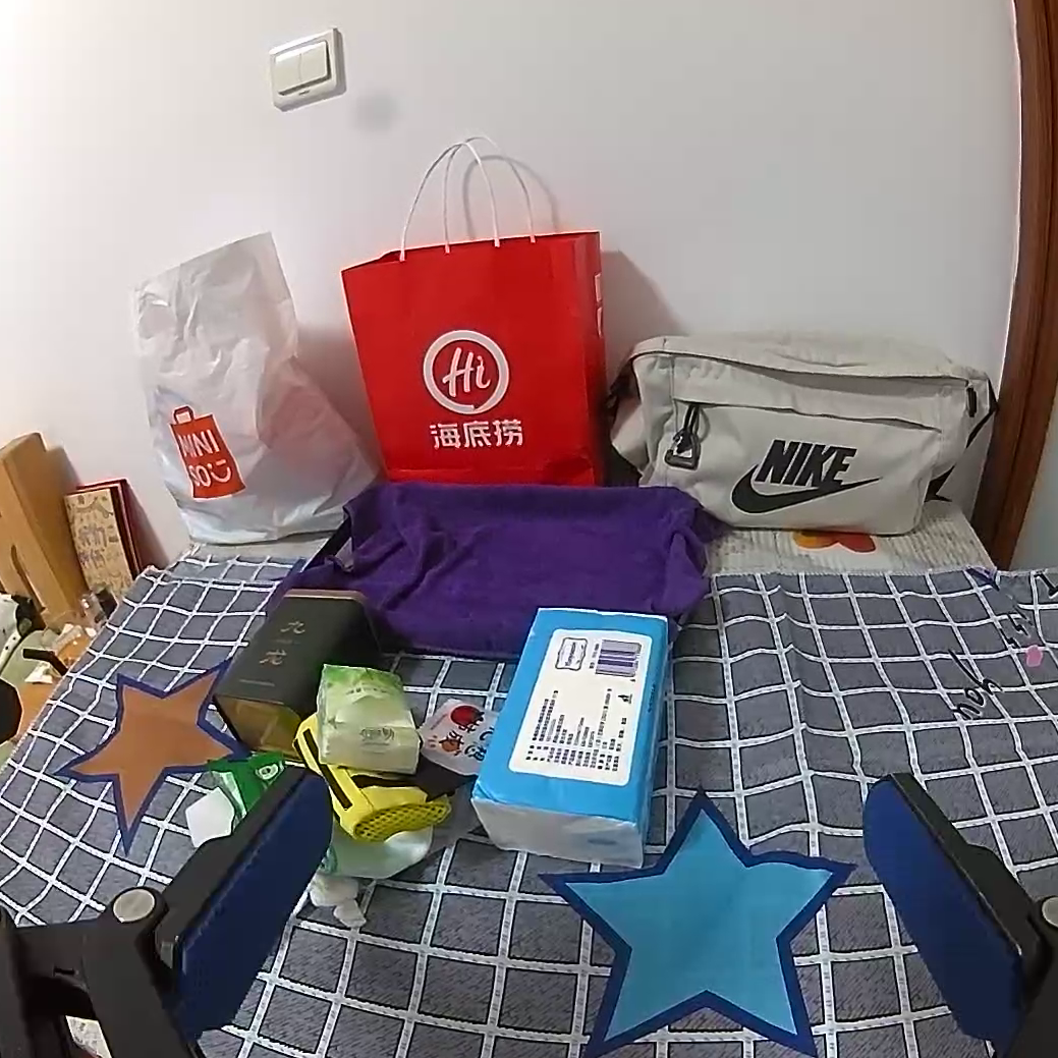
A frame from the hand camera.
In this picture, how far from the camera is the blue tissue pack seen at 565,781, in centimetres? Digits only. 31.5
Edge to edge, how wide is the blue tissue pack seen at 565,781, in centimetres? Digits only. 9.2
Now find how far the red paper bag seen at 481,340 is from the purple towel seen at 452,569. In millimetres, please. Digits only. 214
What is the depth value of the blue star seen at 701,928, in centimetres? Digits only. 29.3
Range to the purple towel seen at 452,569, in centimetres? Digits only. 56.3
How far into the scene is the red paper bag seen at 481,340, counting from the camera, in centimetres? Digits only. 53.7
